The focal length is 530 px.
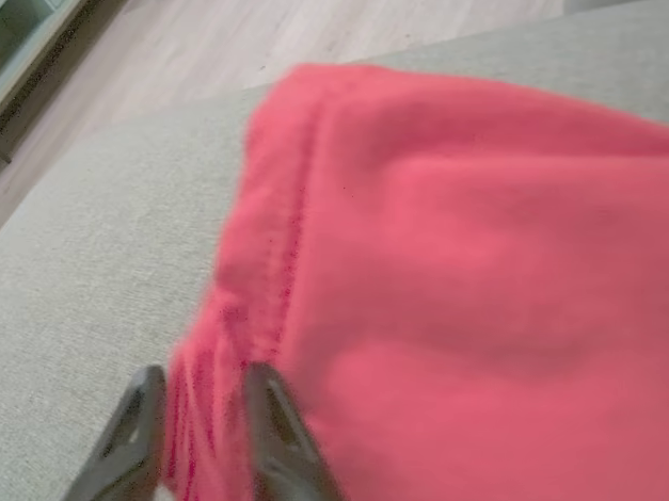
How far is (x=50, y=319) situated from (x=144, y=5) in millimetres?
1936

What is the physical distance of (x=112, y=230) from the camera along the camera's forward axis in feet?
0.999

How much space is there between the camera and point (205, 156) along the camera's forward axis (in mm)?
309

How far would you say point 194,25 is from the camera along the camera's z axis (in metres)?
1.538

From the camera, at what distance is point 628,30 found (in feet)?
0.752

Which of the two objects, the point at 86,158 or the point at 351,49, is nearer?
the point at 86,158

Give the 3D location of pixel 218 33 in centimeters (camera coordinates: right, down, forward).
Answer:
(-30.1, -55.4, 141.3)

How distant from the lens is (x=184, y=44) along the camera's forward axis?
4.908ft

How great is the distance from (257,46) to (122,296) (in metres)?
1.122

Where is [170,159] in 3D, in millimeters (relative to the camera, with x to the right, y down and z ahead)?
(-103, -59, 333)

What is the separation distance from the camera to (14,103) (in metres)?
1.996

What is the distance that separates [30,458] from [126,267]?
0.110 metres

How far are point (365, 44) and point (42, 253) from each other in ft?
2.741

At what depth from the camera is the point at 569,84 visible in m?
0.215

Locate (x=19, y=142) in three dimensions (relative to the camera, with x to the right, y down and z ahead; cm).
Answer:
(-111.2, -40.9, 175.9)

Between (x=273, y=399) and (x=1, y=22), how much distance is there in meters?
2.226

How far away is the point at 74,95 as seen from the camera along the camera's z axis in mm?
1738

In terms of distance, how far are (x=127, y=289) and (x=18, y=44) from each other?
6.701 ft

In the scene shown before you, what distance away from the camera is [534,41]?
255mm
